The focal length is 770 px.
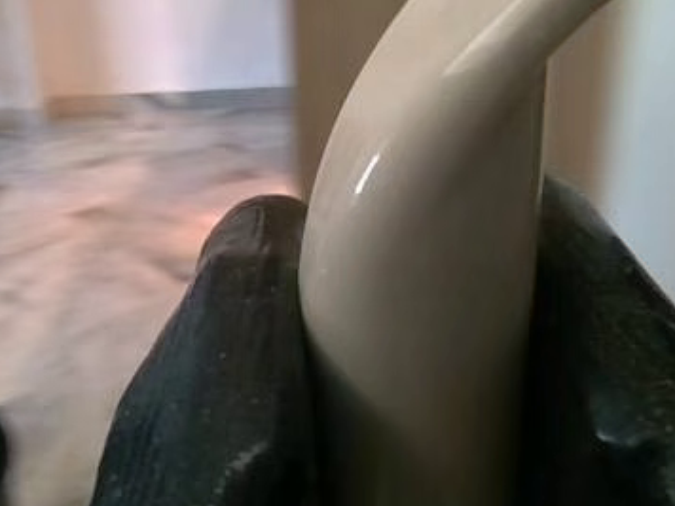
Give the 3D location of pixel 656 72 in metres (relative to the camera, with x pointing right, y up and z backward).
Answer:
(0.383, 0.217, -0.932)

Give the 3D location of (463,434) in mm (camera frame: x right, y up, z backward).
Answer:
(11, -16, -68)

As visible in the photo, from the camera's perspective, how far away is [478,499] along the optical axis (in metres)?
0.07

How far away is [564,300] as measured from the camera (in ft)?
0.21

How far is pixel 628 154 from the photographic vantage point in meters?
1.02

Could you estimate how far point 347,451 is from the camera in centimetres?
6.9

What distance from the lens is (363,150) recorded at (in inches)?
2.38

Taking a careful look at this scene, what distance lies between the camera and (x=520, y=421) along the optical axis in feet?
0.23

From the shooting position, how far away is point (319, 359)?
66 mm

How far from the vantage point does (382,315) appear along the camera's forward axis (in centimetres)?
6.2

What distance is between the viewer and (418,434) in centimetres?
6.7

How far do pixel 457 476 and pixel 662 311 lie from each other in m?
0.02

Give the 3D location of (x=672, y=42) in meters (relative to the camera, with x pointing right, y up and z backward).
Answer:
(0.385, 0.243, -0.893)
